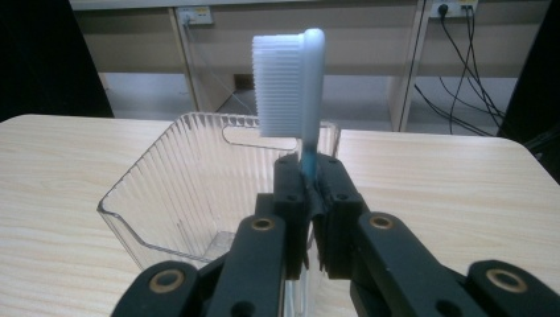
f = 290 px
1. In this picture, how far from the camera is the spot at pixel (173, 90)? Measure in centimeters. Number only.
230.5
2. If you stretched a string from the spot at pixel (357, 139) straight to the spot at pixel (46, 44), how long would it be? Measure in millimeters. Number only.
1334
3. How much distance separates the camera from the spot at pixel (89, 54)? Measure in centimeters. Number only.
113.1
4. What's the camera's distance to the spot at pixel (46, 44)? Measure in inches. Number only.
44.2
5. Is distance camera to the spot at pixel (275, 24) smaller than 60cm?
no
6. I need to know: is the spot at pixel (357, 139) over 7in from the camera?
yes
